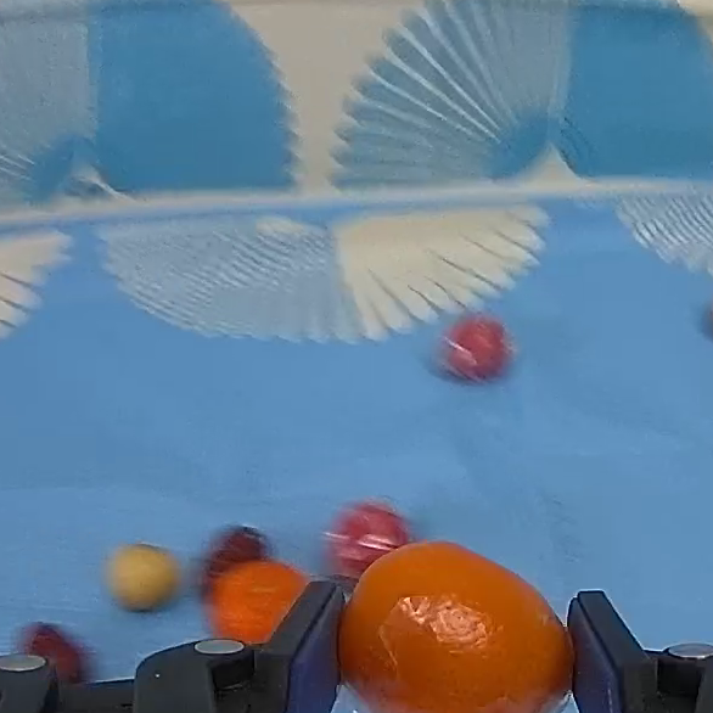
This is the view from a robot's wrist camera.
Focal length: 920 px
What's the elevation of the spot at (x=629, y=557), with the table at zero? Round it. Its height is 0.00 m.
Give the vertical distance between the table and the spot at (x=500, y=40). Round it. Its height is 0.10 m.
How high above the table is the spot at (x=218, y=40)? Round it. Its height is 0.11 m.
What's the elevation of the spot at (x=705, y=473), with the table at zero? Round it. It's 0.00 m up.
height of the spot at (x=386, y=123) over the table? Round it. Its height is 0.05 m.
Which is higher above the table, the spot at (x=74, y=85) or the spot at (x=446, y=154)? The spot at (x=74, y=85) is higher.
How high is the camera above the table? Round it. It's 0.26 m up.
